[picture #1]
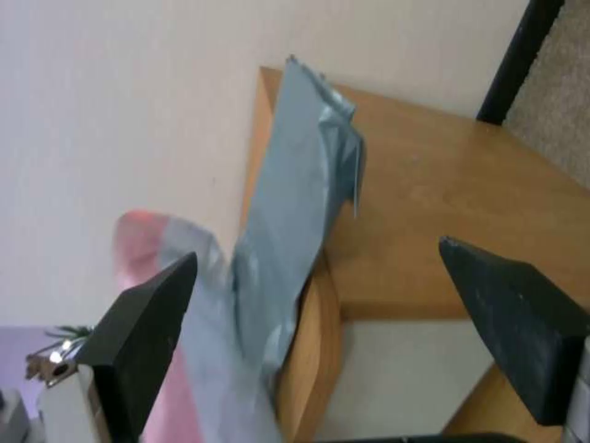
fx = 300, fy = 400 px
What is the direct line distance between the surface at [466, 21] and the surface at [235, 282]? Approx. 47.8 centimetres.
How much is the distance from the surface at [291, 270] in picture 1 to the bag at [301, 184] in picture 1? Approx. 3.9 centimetres.
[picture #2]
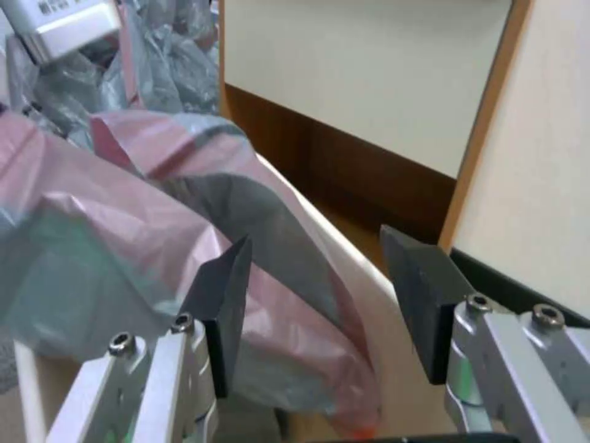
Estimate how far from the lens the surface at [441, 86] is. Approx. 31.7 centimetres.
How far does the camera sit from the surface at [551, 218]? Approx. 57.0 centimetres.
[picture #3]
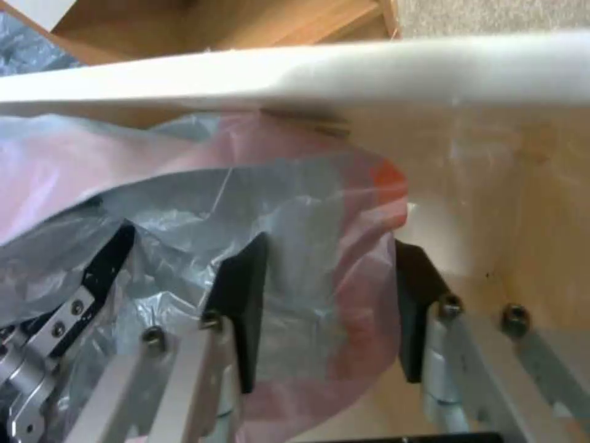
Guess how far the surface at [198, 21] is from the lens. Approx. 56.6 centimetres.
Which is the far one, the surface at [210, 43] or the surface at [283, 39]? The surface at [210, 43].
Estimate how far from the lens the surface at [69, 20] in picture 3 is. Approx. 40.5 centimetres.
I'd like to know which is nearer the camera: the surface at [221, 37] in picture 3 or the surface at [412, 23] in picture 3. The surface at [412, 23] in picture 3.
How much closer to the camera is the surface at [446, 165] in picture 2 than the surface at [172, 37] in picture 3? 23.5 centimetres.
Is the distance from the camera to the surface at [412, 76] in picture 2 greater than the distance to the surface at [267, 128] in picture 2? No.
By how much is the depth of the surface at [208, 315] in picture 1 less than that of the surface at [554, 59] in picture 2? 29.7 centimetres.
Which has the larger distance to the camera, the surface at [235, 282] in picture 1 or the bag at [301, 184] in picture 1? The surface at [235, 282] in picture 1.
